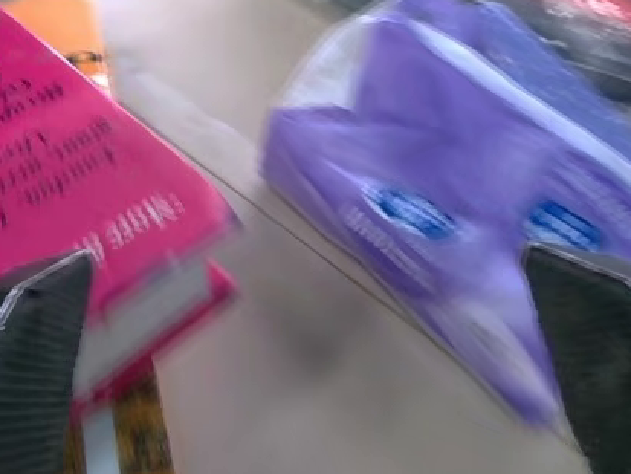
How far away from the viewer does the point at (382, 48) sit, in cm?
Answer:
16.9
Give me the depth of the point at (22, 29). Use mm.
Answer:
155
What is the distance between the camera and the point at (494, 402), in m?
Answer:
0.155
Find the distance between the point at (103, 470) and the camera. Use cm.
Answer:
11.4
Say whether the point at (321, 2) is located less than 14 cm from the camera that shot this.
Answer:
No
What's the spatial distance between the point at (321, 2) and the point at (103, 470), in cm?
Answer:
21.6
